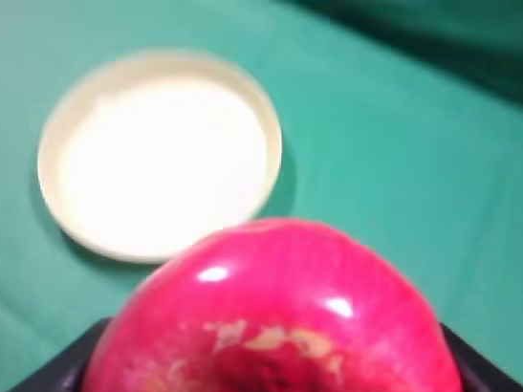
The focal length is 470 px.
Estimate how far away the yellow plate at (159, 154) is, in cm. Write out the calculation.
Physical size ≈ 19.0 cm
Edges: (46, 206), (268, 97)
Size in pixels = √((268 - 46)² + (206 - 97)²) = 247 px
Depth = focal length · physical size / size in pixels = 470 · 19.0 / 247 = 36.2 cm
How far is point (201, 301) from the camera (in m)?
0.08
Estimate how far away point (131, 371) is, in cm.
7.7
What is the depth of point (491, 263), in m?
0.35
